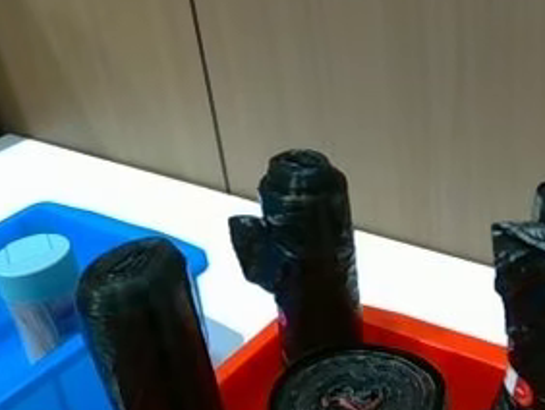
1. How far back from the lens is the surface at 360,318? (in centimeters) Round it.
35cm
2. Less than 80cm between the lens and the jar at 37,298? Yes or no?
yes
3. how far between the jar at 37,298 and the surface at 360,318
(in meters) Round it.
0.20m
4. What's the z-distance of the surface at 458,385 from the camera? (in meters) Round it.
0.36m
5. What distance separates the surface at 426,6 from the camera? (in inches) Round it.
19in
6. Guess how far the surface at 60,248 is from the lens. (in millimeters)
458mm
